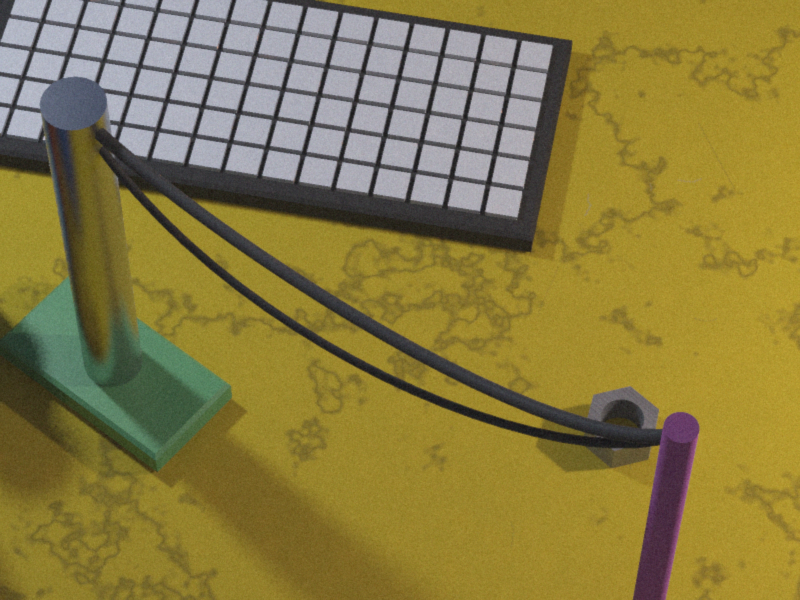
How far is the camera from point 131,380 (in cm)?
129.1

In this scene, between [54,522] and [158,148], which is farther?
[158,148]

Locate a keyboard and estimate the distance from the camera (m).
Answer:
[304, 107], 1.379 m

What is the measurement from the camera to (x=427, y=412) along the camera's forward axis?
130.0 centimetres

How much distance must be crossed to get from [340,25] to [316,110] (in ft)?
0.180

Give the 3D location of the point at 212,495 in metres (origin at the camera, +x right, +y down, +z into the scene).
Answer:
(-0.089, 0.093, 1.274)

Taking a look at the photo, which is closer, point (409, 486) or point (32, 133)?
point (409, 486)

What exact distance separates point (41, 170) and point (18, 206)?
0.90 inches

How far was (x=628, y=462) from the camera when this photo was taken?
1.283m

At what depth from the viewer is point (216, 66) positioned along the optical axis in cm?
139.7

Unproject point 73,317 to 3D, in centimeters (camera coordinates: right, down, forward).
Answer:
(-15.9, 0.9, 131.0)

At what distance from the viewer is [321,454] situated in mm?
1287

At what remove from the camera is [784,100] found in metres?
1.405

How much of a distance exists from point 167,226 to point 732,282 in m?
0.332

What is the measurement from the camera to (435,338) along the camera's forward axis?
1323 millimetres

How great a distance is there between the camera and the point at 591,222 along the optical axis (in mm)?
1362

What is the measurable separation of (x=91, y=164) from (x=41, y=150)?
233 millimetres

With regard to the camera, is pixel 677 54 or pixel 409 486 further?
pixel 677 54
